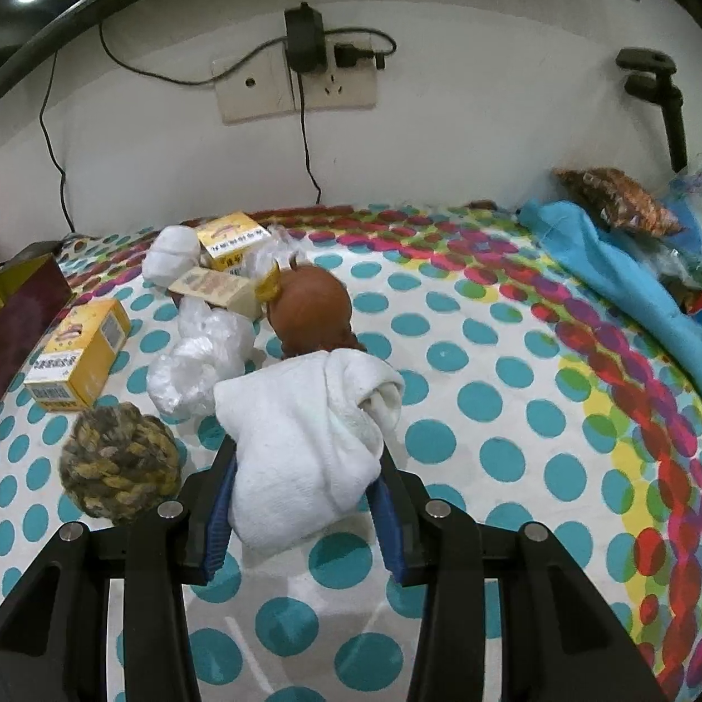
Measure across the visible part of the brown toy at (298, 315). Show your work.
True size ≈ 3.9 cm
Edge pixels: (270, 323), (351, 301)
Size in the image = √((351 - 270)² + (323 - 301)²) = 84 px
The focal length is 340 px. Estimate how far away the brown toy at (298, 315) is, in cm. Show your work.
Distance = focal length × true size / size in the image = 340 × 3.9 / 84 = 15.8 cm
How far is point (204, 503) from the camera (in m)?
0.079
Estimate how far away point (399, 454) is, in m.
0.146
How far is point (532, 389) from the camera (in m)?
0.157
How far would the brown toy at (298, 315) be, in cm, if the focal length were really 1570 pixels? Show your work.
Distance = focal length × true size / size in the image = 1570 × 3.9 / 84 = 72.9 cm
